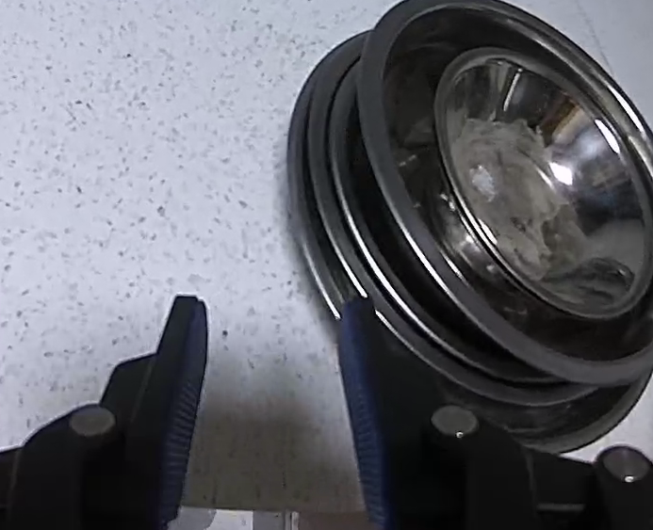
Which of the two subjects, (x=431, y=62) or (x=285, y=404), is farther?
(x=431, y=62)

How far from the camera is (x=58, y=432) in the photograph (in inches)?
2.97

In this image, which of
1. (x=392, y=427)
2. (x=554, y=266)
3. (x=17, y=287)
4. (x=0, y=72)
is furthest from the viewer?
(x=554, y=266)

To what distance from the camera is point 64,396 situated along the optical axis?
0.517ft

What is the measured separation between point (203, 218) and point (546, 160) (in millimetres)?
168

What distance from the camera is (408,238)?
0.548 ft

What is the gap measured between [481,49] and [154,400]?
0.208 meters

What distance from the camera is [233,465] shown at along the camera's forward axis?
172 mm

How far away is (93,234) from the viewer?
7.11 inches

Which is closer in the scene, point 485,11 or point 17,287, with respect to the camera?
point 17,287

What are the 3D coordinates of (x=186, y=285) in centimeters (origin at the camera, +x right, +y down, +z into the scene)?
(-4.6, 0.8, 18.8)

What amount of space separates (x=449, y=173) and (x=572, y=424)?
11.1 centimetres

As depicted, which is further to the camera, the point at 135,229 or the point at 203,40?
the point at 203,40

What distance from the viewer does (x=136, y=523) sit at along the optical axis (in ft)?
0.232

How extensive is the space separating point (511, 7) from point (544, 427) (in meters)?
0.187

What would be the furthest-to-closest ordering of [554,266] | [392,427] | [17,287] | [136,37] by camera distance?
[554,266] > [136,37] > [17,287] > [392,427]

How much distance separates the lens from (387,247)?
17.6 cm

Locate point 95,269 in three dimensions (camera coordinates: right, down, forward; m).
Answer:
(-0.074, 0.003, 0.177)

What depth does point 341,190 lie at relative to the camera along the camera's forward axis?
0.607 ft

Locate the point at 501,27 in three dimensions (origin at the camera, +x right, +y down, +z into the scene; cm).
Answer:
(8.3, -10.5, 24.1)

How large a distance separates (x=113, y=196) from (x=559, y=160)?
20.4 centimetres

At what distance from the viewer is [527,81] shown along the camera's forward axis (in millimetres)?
250

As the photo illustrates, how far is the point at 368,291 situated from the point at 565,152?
0.146 m
